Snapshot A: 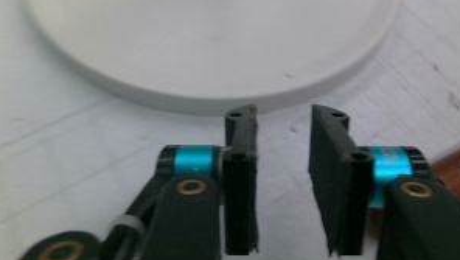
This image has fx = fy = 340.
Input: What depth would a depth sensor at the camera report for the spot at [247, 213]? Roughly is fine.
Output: 8 centimetres
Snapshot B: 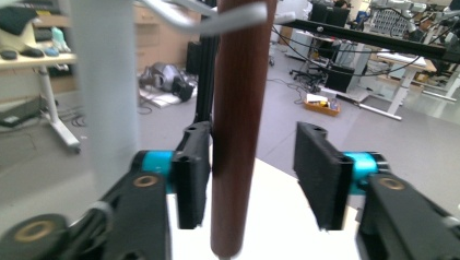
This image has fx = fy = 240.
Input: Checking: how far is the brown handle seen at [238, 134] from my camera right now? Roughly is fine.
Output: 9 centimetres
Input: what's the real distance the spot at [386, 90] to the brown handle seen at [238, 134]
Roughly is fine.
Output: 454 centimetres
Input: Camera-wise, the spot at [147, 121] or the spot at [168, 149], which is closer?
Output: The spot at [168, 149]
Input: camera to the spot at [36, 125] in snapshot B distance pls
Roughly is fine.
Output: 178 centimetres
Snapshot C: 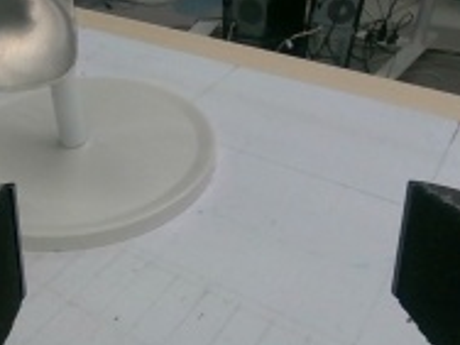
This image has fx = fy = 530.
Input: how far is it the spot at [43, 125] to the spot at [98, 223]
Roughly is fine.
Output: 13 centimetres
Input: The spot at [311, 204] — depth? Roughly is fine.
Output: 36 centimetres
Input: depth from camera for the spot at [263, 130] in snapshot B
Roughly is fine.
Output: 223 centimetres
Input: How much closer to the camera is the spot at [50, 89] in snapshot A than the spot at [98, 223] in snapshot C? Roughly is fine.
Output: 16 centimetres
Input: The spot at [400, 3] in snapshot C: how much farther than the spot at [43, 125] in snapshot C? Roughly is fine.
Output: 222 centimetres
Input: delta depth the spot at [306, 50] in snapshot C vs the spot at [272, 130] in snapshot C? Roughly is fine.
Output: 150 centimetres
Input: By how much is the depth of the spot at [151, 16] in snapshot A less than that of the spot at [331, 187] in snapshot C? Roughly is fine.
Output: 21 centimetres
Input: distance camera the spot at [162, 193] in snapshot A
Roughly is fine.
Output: 7 centimetres
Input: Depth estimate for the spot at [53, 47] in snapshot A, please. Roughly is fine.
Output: 17 centimetres
